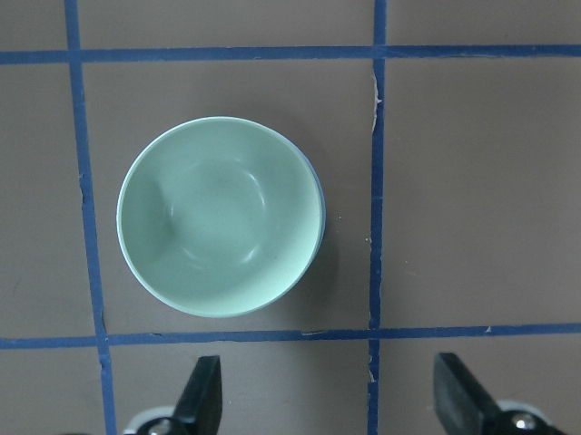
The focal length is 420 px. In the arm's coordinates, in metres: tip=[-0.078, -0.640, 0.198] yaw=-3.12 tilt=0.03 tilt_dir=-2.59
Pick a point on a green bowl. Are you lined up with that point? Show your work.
Green bowl: at (221, 206)
Where the gripper would land: (304, 262)
Gap right in the image ≈ -0.066 m
Gap up in the image ≈ 0.051 m
Image right, in the arm's axes = (cos(yaw), sin(yaw)) = (cos(-3.12), sin(-3.12)) = (-1.000, -0.022)
Image up, in the arm's axes = (-sin(yaw), cos(yaw)) = (0.022, -1.000)
Move = gap right × image right + gap up × image up = -0.066 × (-1.000, -0.022) + 0.051 × (0.022, -1.000) = (0.067, -0.050) m
New position = tip + move = (-0.078, -0.640) + (0.067, -0.050) = (-0.011, -0.690) m
Length of the move = √(0.067² + (-0.050)²) = 0.084 m
Lined up (within 0.02 m)? 0.084 ≥ 0.02, so no
